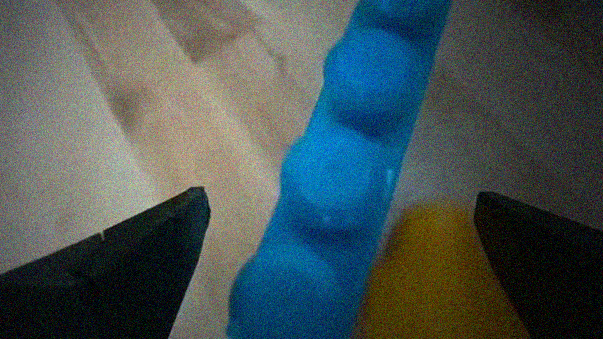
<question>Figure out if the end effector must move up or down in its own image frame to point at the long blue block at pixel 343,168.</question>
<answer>up</answer>
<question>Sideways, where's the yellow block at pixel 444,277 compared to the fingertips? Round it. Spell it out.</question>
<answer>right by four centimetres</answer>
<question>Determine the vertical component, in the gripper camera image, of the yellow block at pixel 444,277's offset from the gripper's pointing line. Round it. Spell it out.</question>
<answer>down by three centimetres</answer>
